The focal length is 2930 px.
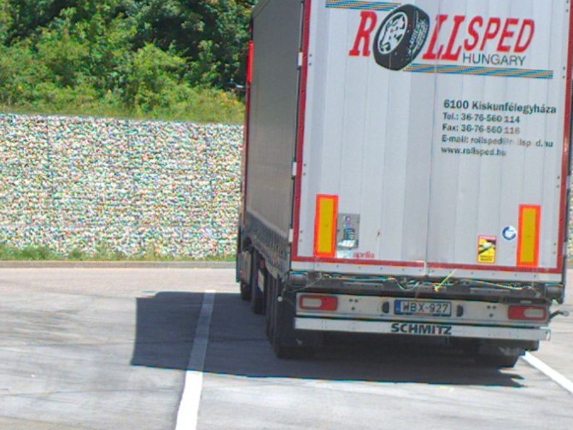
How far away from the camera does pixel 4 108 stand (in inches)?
2067

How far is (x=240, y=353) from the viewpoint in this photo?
29.6 meters

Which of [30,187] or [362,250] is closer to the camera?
[362,250]

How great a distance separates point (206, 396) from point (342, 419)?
6.11 feet

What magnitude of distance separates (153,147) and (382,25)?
2822cm

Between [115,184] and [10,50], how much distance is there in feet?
11.7

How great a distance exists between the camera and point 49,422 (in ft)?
70.8

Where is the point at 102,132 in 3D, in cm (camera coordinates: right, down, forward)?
(-340, -150, 5380)

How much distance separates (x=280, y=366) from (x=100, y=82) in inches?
1160

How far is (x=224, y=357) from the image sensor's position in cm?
2892

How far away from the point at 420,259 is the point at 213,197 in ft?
94.6

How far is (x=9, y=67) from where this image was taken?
55.6m

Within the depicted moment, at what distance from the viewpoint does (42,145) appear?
52.7 m

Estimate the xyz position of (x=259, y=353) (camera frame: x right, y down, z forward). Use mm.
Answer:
(-278, 1398, 29737)

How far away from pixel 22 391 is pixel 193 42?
119ft

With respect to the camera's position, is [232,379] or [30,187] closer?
[232,379]

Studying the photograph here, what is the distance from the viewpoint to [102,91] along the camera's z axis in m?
55.7

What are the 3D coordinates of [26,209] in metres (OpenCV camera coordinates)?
(-4.64, -0.09, 52.24)

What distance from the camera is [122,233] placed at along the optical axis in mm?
53641

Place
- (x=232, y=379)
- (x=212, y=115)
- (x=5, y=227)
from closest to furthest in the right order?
1. (x=232, y=379)
2. (x=5, y=227)
3. (x=212, y=115)

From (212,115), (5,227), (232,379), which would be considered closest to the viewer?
(232,379)

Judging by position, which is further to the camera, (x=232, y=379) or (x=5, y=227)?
(x=5, y=227)

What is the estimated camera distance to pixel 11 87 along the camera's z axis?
55760 millimetres
